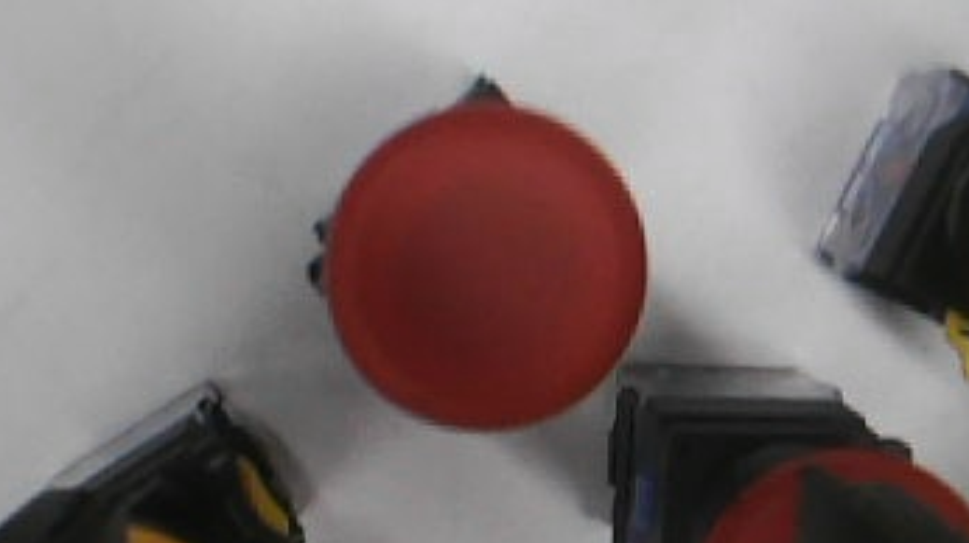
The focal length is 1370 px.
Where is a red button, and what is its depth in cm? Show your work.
Pixel: (485, 253)
Edge pixels: (371, 382), (598, 154)
Size in the image = √((598 - 371)² + (382 - 154)²) = 322 px
Actual size ≈ 3.8 cm
Depth = focal length × actual size / size in the image = 1370 × 3.8 / 322 = 16.2 cm
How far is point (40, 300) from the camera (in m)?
0.23
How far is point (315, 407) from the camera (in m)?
0.24
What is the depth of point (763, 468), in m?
0.19
